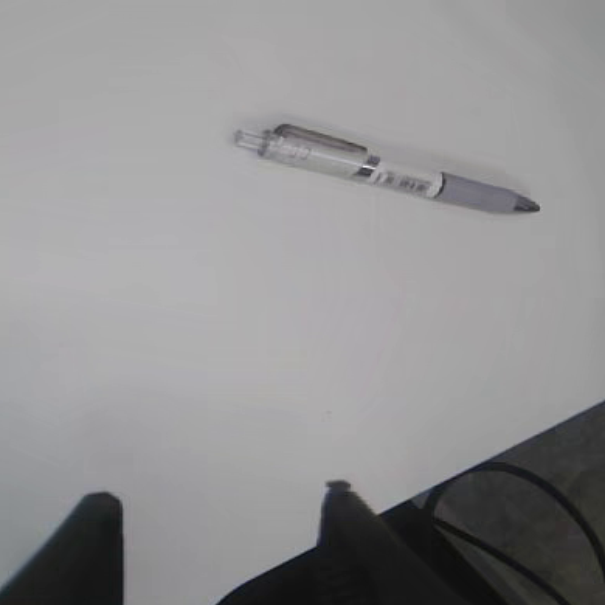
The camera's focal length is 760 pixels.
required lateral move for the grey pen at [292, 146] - right
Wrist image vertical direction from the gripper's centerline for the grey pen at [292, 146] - up
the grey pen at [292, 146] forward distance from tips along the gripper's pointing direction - 22.0 centimetres
